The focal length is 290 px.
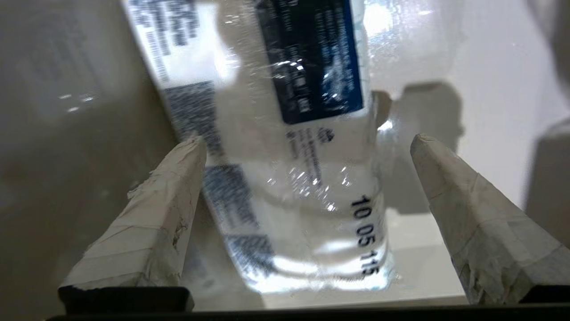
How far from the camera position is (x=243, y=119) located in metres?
0.127

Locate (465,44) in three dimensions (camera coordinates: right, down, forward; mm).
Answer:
(89, -58, 141)

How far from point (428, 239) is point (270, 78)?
16.4 centimetres

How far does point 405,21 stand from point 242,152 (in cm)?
10.2

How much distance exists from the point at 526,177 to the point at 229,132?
176mm

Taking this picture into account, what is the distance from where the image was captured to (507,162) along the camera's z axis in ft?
0.550

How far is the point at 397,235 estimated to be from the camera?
0.205m

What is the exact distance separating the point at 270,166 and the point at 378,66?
0.262ft

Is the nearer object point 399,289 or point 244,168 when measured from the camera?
point 244,168

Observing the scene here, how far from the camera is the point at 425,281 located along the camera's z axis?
222 mm

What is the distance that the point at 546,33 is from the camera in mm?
134

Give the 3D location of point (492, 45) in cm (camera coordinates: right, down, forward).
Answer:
(10.1, -5.7, 13.9)

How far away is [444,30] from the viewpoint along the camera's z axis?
5.46 inches

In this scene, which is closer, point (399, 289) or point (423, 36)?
point (423, 36)

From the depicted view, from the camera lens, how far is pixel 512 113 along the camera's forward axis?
154 mm

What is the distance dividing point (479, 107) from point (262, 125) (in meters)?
0.120

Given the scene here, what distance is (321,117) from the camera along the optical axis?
0.123 meters

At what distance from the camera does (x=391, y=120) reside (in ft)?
0.543

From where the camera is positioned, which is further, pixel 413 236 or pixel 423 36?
pixel 413 236

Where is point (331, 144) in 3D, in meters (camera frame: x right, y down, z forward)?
(0.020, -0.008, 0.127)

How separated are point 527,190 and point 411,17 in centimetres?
12.9
